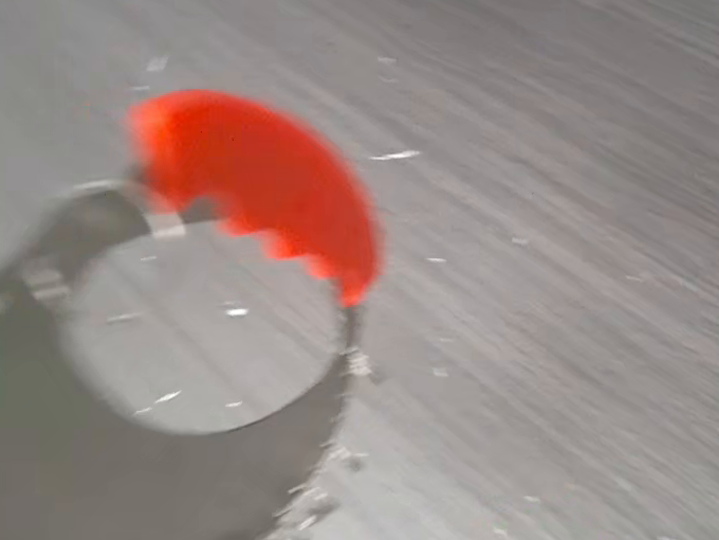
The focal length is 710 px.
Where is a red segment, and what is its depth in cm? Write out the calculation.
Position in the image: (223, 148)
Edges: (233, 233), (294, 119)
Apparent span = √((294 - 233)² + (233 - 119)²) = 129 px
Physical span ≈ 2.6 cm
Distance = focal length × physical span / apparent span = 710 × 2.6 / 129 = 14.3 cm
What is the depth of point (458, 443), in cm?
32.6
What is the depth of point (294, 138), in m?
0.152
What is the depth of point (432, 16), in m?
0.396
